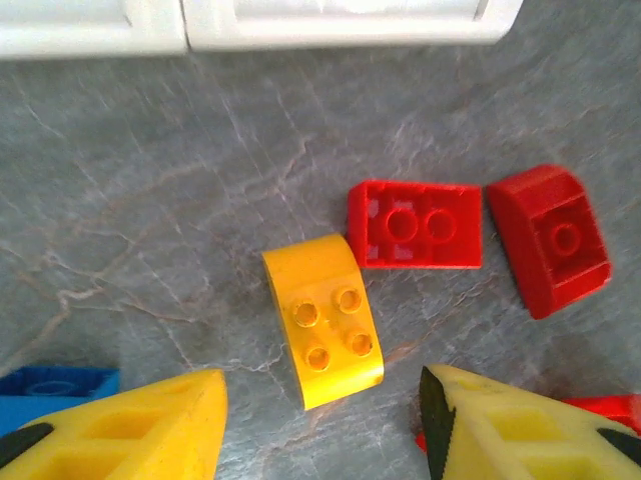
1. Give the depth of the bin wall at pixel (x=250, y=25) relative to the camera. Measure in inches.
4.9
2. i need the depth for the yellow four-stud brick at pixel (x=322, y=320)
Measure in inches.
5.5
3. What's the distance to the spot at pixel (x=62, y=84) from the camera position in inches?
5.6
4. From the camera's point of view, is the spot at pixel (x=575, y=304) or the spot at pixel (x=296, y=218) farther away?
spot at pixel (x=575, y=304)
5. how far between the yellow four-stud brick at pixel (x=322, y=320) and the bin wall at pixel (x=250, y=25)
Measure in inches.
4.0
6. What distance separates the spot at pixel (x=327, y=24) from the camera in inches?
5.2
7. how far is it the spot at pixel (x=62, y=84) to the spot at pixel (x=296, y=218)
Measure in inches.
3.9
